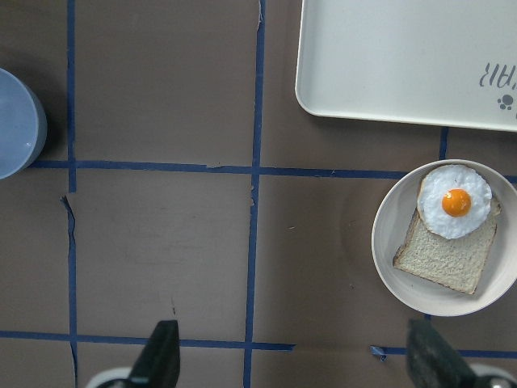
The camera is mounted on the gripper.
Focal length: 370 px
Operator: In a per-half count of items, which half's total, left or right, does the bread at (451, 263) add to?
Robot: right
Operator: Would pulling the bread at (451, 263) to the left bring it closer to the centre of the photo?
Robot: yes
